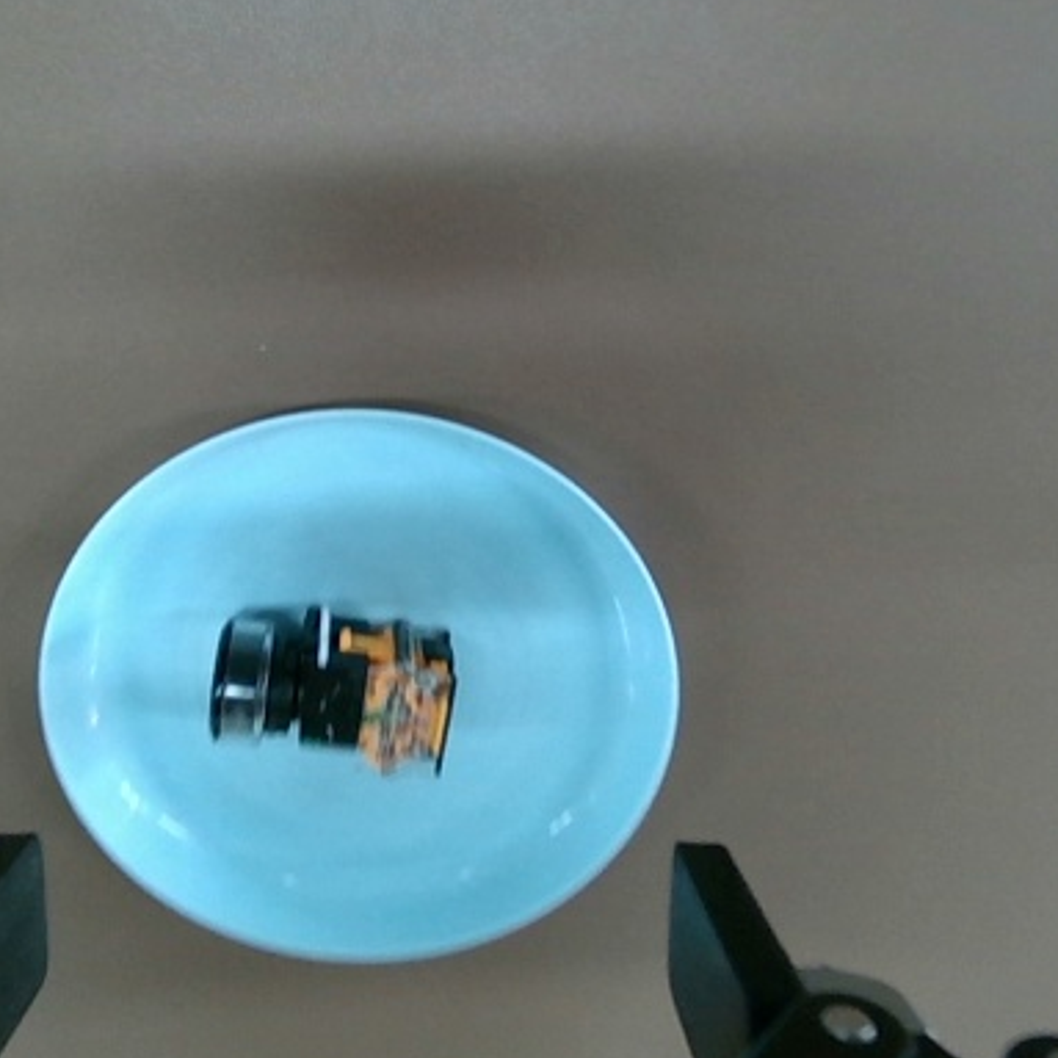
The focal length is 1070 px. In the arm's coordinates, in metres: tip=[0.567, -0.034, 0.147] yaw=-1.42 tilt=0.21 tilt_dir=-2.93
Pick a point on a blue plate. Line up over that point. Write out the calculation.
Blue plate: pixel (371, 515)
Spot straight below the gripper: (386, 523)
Gap right in the picture ~ -0.004 m
Gap up in the picture ~ 0.002 m
Picture right, in the arm's axes = (cos(yaw), sin(yaw)) = (cos(-1.42), sin(-1.42)) = (0.150, -0.989)
Picture up, in the arm's axes = (-sin(yaw), cos(yaw)) = (0.989, 0.150)
Move = gap right * picture right + gap up * picture up = -0.004 * (0.150, -0.989) + 0.002 * (0.989, 0.150) = (0.001, 0.004) m
Target = tip + move = (0.567, -0.034) + (0.001, 0.004) = (0.568, -0.030) m
Distance to move = sqrt(0.001**2 + 0.004**2) = 0.004 m
Lined up to begin with (within 0.02 m)? 0.004 < 0.02, so yes
